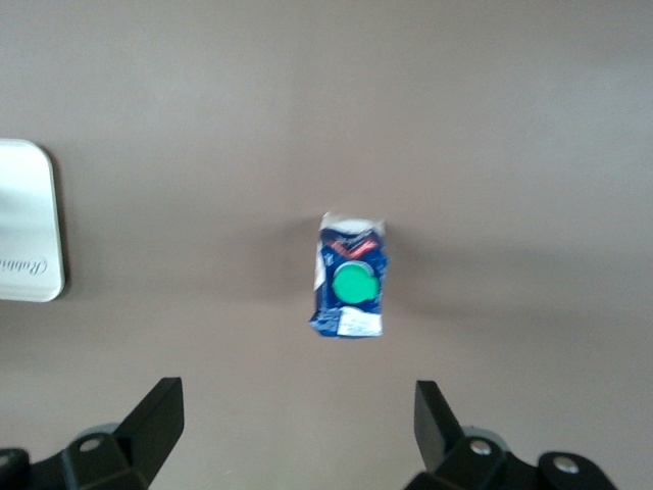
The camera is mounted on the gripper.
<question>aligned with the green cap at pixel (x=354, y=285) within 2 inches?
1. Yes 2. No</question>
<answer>1. Yes</answer>
